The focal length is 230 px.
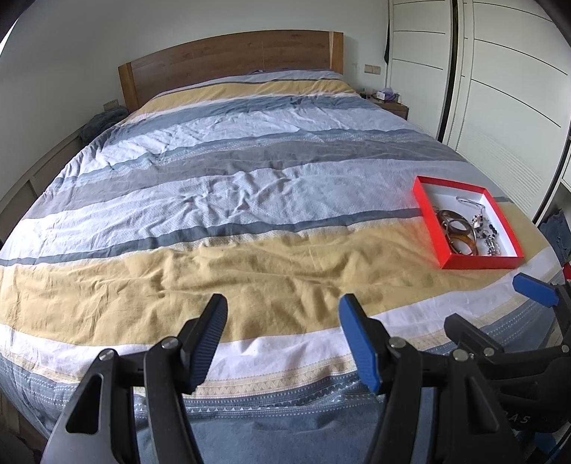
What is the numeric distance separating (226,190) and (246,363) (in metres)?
0.337

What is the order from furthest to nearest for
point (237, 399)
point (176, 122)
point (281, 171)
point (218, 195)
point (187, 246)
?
point (176, 122) > point (281, 171) > point (218, 195) > point (187, 246) > point (237, 399)

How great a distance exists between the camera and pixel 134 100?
4.581ft

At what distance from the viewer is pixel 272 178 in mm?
473

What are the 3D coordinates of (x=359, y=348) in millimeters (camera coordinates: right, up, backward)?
(31, -49, -83)

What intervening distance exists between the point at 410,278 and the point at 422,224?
134mm

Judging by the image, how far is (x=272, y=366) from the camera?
197mm

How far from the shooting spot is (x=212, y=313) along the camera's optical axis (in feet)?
0.324

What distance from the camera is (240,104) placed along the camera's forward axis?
1043 millimetres

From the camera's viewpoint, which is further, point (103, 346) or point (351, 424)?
point (103, 346)

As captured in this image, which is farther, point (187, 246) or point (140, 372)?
point (187, 246)

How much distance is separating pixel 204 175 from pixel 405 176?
0.461m

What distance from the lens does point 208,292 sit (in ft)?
0.901

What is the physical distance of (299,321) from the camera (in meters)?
0.249

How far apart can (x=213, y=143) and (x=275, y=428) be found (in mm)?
708

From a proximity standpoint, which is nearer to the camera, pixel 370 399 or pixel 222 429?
pixel 222 429

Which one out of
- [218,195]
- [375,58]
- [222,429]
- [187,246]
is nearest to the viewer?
[222,429]

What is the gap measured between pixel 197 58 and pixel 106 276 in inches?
71.19

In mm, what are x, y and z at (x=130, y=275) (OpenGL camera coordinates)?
(-241, -66, -293)

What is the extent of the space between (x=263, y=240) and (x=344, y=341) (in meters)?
0.187

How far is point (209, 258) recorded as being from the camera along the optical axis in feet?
1.021

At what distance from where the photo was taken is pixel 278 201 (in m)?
0.416

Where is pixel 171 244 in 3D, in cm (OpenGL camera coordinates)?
(-18.4, -1.9, -33.9)
